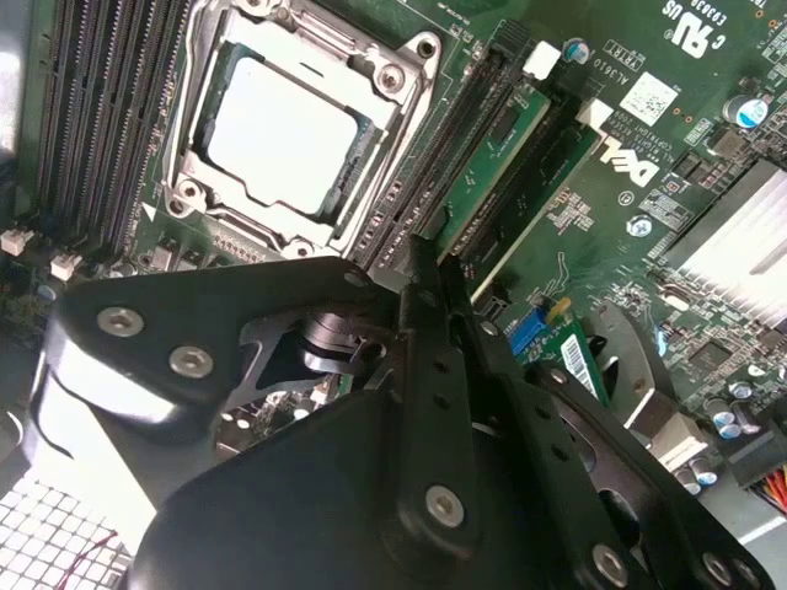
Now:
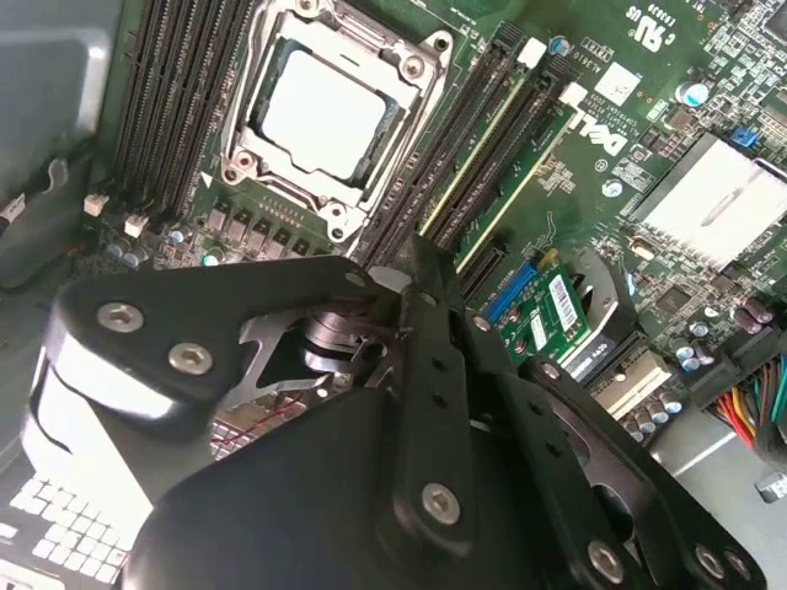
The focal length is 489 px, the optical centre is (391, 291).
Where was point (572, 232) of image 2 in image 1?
[589, 277]
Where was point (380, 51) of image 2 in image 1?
[349, 57]
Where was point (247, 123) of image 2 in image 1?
[191, 146]
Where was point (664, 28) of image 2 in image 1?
[711, 28]
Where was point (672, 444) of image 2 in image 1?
hidden
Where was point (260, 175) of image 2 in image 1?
[210, 207]
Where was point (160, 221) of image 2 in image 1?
[95, 261]
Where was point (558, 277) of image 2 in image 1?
[573, 337]
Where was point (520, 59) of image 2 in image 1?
[527, 68]
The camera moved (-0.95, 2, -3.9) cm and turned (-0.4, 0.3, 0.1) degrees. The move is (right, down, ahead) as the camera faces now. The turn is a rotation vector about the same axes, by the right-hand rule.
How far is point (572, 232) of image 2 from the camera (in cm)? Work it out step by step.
In image 1: (589, 277)
Lens distortion: small
Corrected for the turn = (589, 277) rotated by (0.4, -0.3, -0.1) degrees = (586, 273)
Disparity in y = 273 − 232 = 41 px
Pixels from centre = 273 − 291 = -18 px
Depth = (focal length × move down − pixels from centre × move ahead) ÷ disparity = (489 × 2 − (-18) × (-3.9)) ÷ 41 = (978 − 70.2) ÷ 41 = 907.8 ÷ 41 = 22.1 cm
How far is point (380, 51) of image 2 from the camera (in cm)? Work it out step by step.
In image 1: (349, 57)
Lens distortion: small
Corrected for the turn = (349, 57) rotated by (0.4, -0.3, -0.1) degrees = (346, 53)
Disparity in x = 346 − 380 = -34 px
Pixels from centre = 346 − 391 = -45 px
Depth = (focal length × move right − pixels from centre × move ahead) ÷ disparity = (489 × (-0.95) − (-45) × (-3.9)) ÷ (-34) = (-464.55 − 175.5) ÷ (-34) = -640.05 ÷ (-34) = 18.8 cm
